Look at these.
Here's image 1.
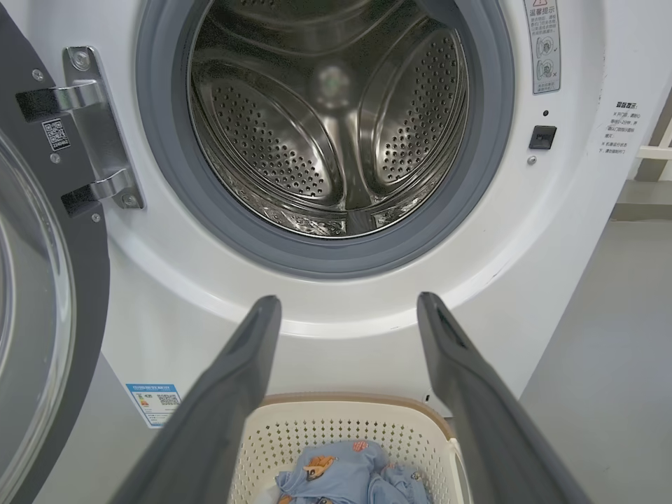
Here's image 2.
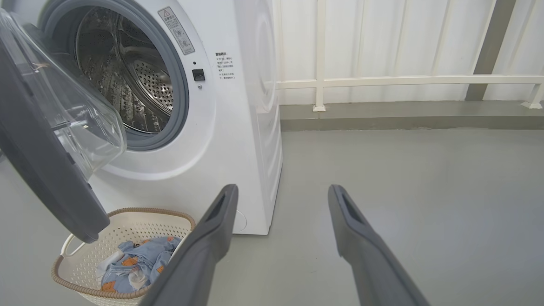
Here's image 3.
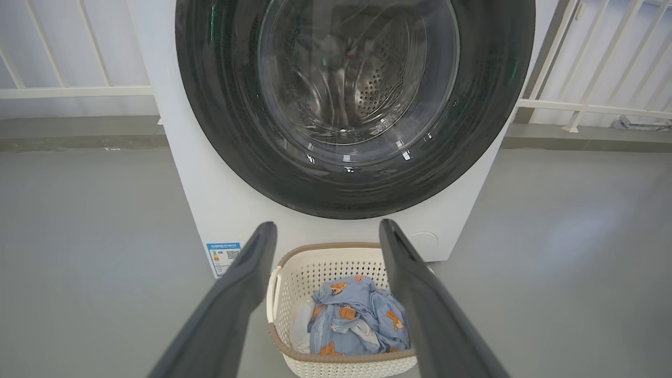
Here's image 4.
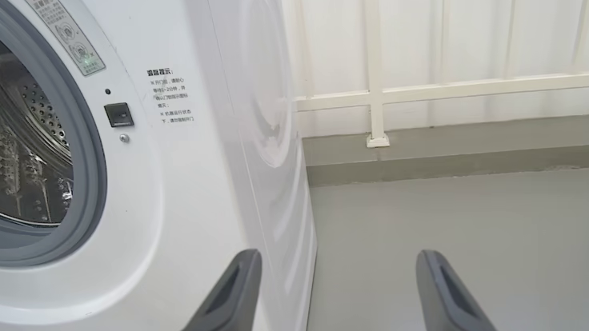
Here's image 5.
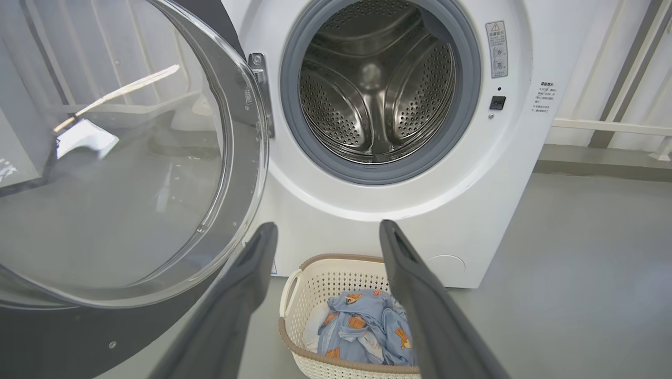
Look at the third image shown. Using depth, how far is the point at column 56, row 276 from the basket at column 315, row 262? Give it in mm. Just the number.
613
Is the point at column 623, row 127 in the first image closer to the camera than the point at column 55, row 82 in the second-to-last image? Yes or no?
yes
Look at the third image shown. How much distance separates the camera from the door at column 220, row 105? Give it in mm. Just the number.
359
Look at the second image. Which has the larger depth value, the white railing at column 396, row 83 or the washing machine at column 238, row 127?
white railing
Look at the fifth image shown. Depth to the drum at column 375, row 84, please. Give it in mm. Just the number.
716
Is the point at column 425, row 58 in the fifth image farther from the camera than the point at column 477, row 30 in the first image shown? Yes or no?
yes
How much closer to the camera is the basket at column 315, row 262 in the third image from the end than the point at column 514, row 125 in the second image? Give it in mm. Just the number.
479
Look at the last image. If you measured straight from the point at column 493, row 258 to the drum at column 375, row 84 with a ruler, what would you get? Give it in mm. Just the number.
593
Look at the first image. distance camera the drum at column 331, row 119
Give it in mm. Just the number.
603
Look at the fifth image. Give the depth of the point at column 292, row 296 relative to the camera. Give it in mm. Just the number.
483
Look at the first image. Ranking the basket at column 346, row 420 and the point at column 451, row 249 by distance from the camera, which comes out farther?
basket at column 346, row 420
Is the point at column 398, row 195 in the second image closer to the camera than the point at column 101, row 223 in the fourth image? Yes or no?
no
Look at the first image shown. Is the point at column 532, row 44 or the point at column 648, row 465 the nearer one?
point at column 532, row 44
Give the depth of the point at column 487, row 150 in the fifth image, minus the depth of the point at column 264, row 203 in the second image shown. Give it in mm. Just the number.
-128
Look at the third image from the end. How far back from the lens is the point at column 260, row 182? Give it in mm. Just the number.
427
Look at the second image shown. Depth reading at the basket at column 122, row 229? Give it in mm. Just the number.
619
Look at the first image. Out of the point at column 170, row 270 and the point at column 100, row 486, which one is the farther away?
point at column 100, row 486
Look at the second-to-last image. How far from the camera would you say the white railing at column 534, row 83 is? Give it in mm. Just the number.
1046
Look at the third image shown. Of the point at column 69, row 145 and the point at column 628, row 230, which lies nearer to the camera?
point at column 628, row 230
